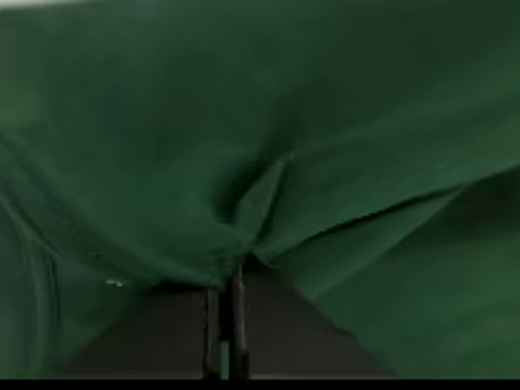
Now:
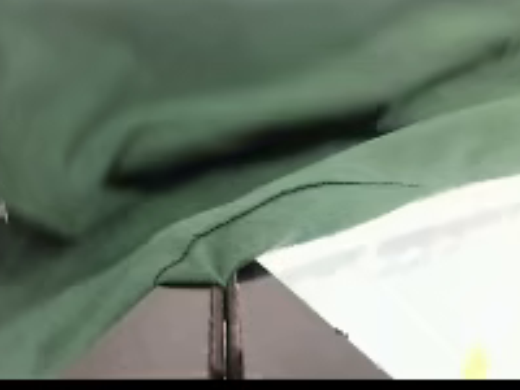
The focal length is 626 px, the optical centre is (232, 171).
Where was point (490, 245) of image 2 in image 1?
out of view
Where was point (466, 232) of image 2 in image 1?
out of view
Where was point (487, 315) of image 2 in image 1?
out of view
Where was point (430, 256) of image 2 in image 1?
out of view
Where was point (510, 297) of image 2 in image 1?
out of view
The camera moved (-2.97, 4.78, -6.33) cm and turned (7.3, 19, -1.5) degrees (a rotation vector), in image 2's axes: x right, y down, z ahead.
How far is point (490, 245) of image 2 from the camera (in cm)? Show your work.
In image 1: out of view, so can't triangulate
Depth by eye ~ 50.4 cm
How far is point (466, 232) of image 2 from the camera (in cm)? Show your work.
In image 1: out of view, so can't triangulate
Depth by eye ~ 48.4 cm
